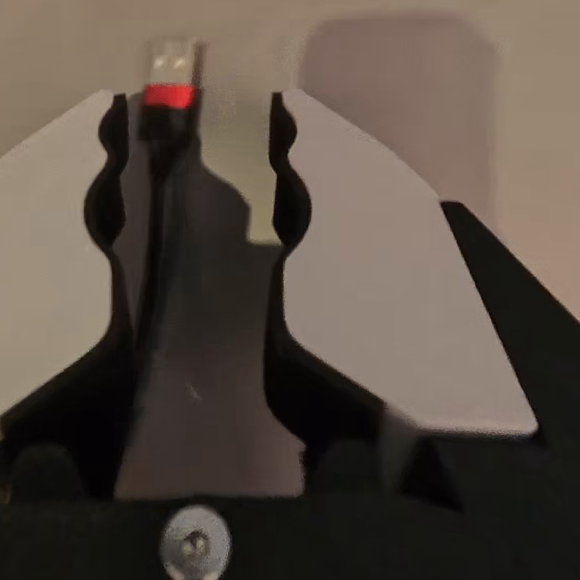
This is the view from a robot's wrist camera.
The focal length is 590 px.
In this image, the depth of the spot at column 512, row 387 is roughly eight centimetres.
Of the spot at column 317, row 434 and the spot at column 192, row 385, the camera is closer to the spot at column 317, row 434.
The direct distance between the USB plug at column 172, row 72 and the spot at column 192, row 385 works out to eight centimetres.
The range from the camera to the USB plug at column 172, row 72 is fourteen centimetres.
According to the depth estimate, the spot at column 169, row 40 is fourteen centimetres from the camera.
